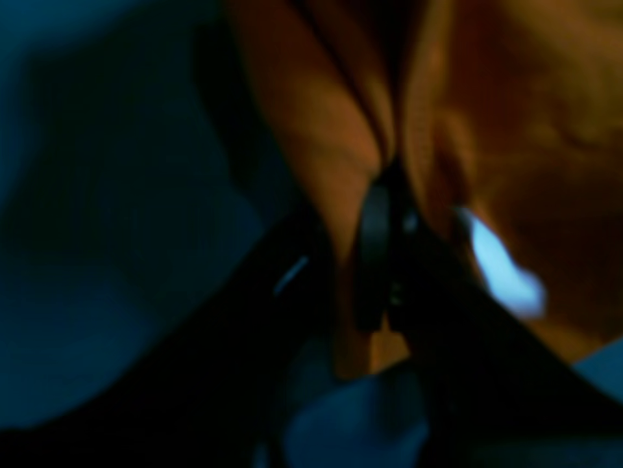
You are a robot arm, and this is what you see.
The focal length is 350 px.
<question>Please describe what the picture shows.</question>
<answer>The picture is a dark, blurry close-up of folded orange-brown fabric beside dark gripper-like shapes, against a deep blue background.</answer>
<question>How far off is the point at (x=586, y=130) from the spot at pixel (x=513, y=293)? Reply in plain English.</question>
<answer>Straight-line distance, the spot at pixel (x=513, y=293) to the point at (x=586, y=130): 65 millimetres.</answer>
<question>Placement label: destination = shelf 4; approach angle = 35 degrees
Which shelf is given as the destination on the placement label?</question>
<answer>Shelf 4.</answer>
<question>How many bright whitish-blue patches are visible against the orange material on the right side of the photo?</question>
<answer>There is one bright whitish-blue patch there.</answer>
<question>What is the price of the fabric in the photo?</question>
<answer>The price of the fabric cannot be determined from the photo.</answer>
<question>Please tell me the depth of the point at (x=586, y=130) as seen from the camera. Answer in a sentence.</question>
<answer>The camera is separated from the point at (x=586, y=130) by 114 millimetres.</answer>
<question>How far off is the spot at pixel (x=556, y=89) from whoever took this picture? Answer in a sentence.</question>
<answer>The spot at pixel (x=556, y=89) lies at roughly 109 millimetres from the camera.</answer>
